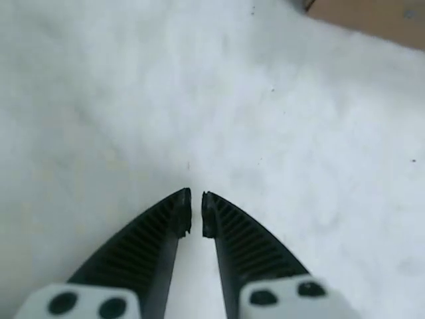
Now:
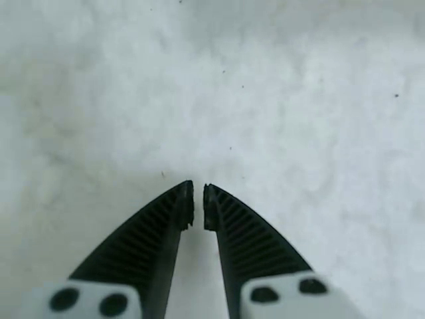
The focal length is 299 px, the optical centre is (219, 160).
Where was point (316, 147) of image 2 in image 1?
[335, 184]
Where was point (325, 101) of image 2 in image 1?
[353, 145]
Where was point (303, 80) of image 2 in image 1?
[340, 121]
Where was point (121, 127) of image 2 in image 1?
[163, 113]
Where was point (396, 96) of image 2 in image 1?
[413, 161]
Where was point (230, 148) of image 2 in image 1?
[259, 162]
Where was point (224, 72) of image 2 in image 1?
[272, 92]
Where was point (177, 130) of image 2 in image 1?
[215, 132]
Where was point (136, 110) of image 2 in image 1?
[181, 102]
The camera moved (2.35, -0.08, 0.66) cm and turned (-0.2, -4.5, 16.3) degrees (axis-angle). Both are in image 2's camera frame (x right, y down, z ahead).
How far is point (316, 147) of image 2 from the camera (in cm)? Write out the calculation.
Match in image 1: (335, 184)
Lens distortion: small
Without the rotation = (335, 184) rotated by (0.2, 4.5, -16.3) degrees = (365, 146)
Disparity in x = 365 - 316 = 49 px
Pixels from centre = 365 - 219 = 146 px
Depth = (focal length · move right - pixels from centre · move ahead) / disparity = (299 · 2.35 - 146 · 0.66) / 49 = (702.65 - 96.36) / 49 = 606.29 / 49 = 12.4 cm
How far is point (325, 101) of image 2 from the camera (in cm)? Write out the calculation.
Match in image 1: (353, 145)
Lens distortion: small
Without the rotation = (353, 145) rotated by (0.2, 4.5, -16.3) degrees = (372, 102)
Disparity in x = 372 - 325 = 47 px
Pixels from centre = 372 - 219 = 153 px
Depth = (focal length · move right - pixels from centre · move ahead) / disparity = (299 · 2.35 - 153 · 0.66) / 47 = (702.65 - 100.98) / 47 = 601.67 / 47 = 12.8 cm
